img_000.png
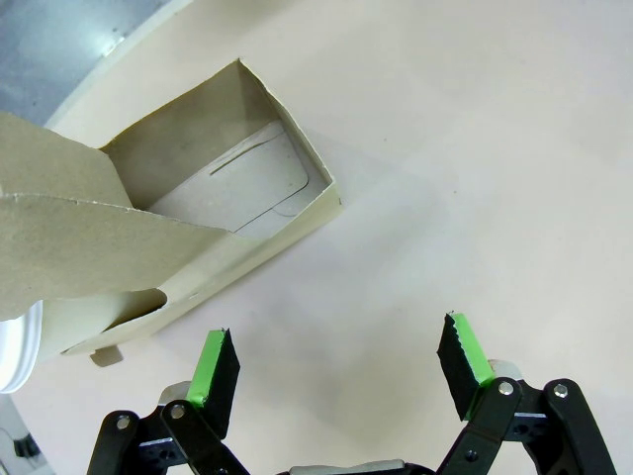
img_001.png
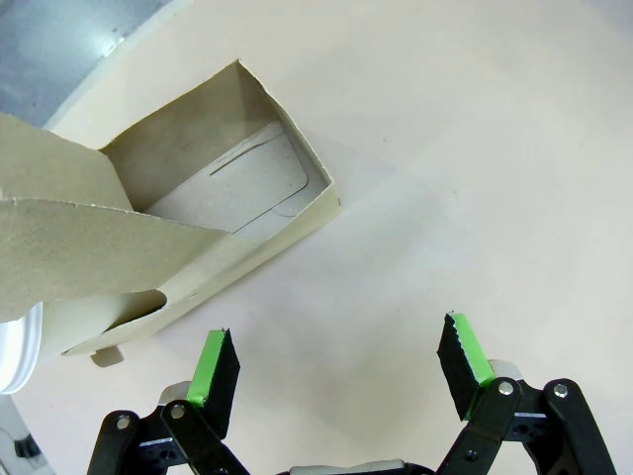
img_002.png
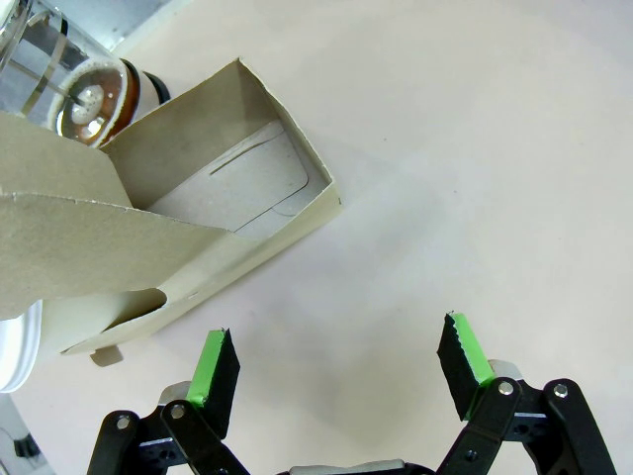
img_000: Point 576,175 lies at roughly 21.7 cm from the camera.
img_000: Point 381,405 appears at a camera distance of 22.8 cm.
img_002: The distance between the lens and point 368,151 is 23.9 cm.
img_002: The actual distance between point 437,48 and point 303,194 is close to 15.4 cm.
